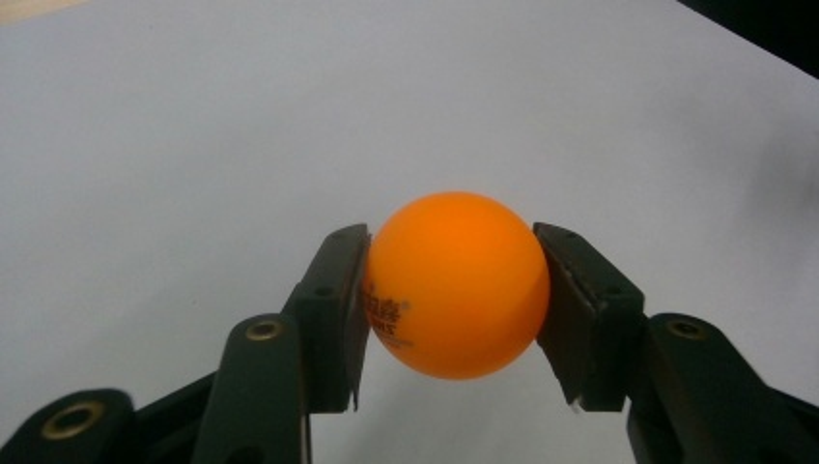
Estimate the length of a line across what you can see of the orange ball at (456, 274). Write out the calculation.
Physical size ≈ 3.2 cm
Edge pixels: (456, 192), (456, 377)
Apparent size = 377 - 192 = 185 px
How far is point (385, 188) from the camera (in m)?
0.22
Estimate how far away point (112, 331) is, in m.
0.16
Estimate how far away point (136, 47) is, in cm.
23.1
